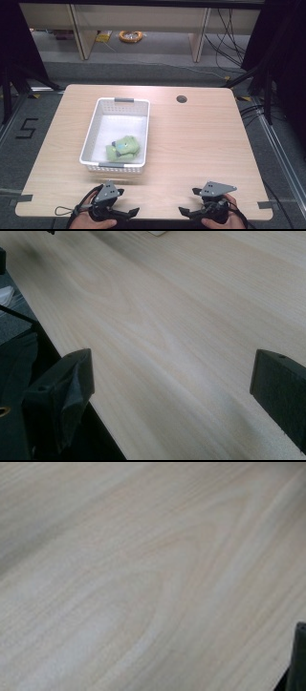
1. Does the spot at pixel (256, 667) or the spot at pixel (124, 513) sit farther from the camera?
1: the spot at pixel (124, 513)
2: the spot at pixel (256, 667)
1
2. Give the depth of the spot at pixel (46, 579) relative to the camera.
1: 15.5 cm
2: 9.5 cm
1
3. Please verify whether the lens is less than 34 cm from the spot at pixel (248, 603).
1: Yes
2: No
1
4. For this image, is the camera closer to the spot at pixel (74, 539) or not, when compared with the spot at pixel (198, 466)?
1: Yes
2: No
1
